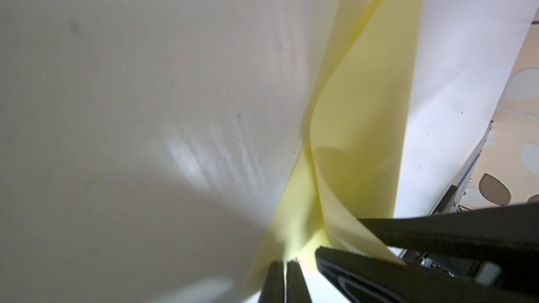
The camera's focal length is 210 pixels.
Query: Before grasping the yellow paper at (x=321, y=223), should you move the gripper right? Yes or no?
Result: Yes
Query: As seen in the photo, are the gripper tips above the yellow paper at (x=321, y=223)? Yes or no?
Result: No
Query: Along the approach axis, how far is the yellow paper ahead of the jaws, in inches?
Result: 0.7 inches
